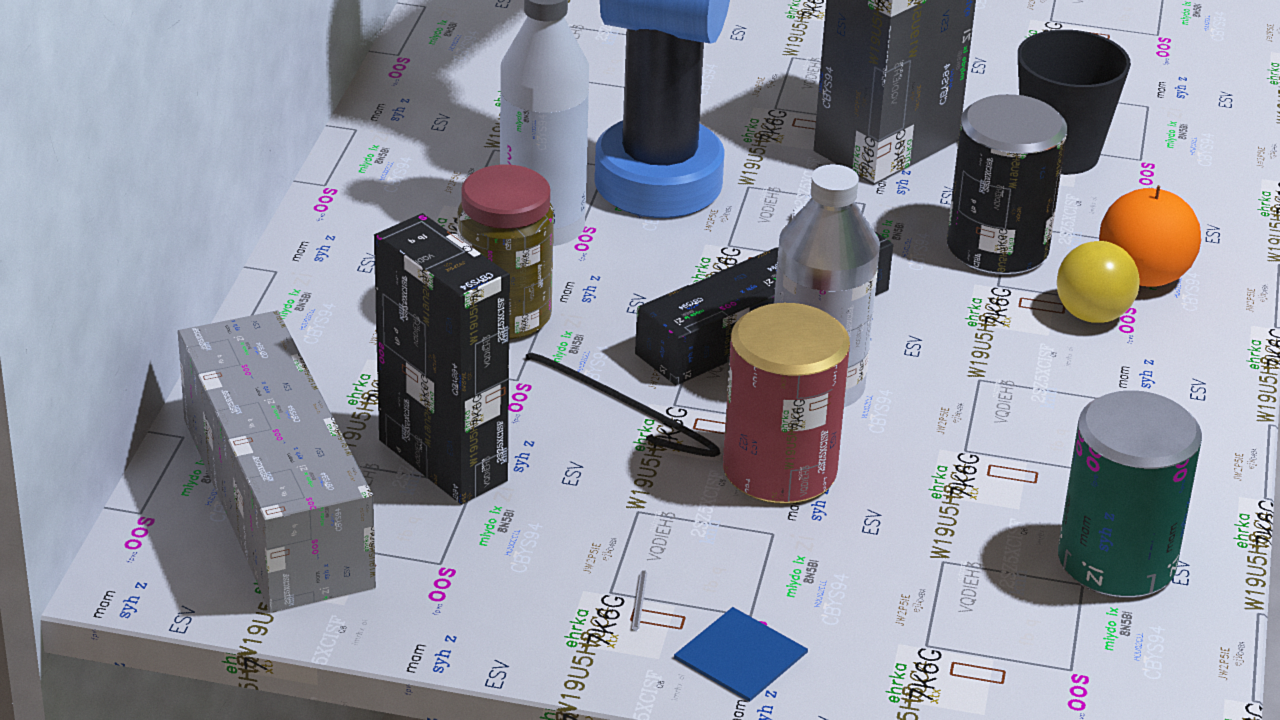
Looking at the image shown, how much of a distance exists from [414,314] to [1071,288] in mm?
480

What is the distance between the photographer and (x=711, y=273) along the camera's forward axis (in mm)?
2015

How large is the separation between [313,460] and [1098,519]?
47.4cm

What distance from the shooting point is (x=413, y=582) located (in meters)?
1.74

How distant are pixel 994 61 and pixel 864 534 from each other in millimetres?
606

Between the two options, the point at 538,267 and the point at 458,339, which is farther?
the point at 538,267

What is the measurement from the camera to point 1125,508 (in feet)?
5.59

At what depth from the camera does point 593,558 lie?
1.76 meters

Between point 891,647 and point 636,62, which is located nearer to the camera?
point 891,647

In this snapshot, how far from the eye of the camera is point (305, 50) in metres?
2.07

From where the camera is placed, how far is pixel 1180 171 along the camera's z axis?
214.5 cm

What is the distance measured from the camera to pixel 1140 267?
1.99 meters

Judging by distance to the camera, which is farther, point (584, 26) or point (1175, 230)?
point (584, 26)

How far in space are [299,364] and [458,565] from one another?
0.540ft

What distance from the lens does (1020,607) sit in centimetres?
174.0

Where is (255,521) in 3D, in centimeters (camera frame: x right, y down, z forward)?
(-22.9, 9.6, 169.7)

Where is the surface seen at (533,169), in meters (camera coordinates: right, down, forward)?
(-0.075, -0.133, 1.997)

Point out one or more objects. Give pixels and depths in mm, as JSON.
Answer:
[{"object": "bottle", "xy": [548, 110], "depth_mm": 1967}]
